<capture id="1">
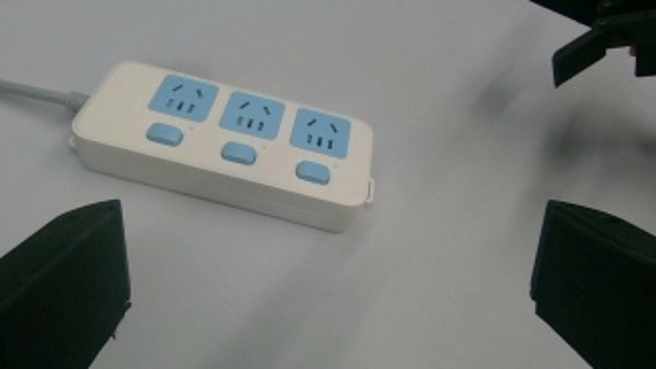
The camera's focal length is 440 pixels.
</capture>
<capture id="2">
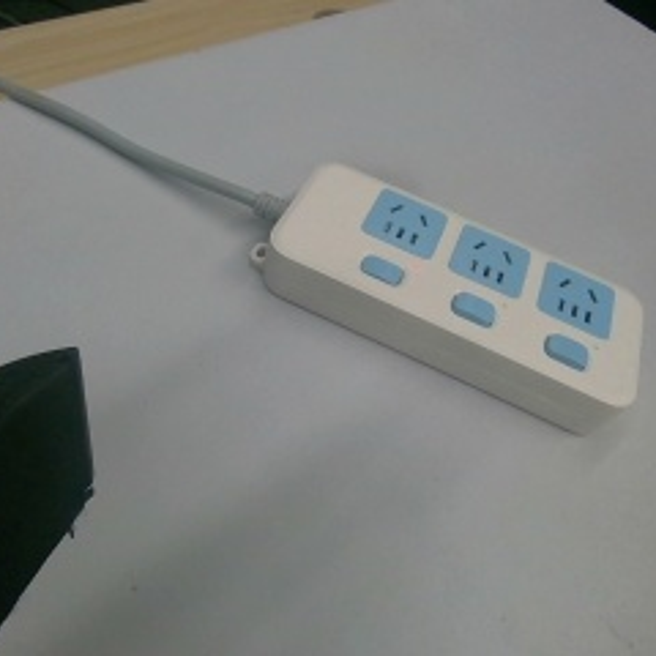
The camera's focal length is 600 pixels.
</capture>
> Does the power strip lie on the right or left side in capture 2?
Right
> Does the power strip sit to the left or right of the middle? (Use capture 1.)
Left
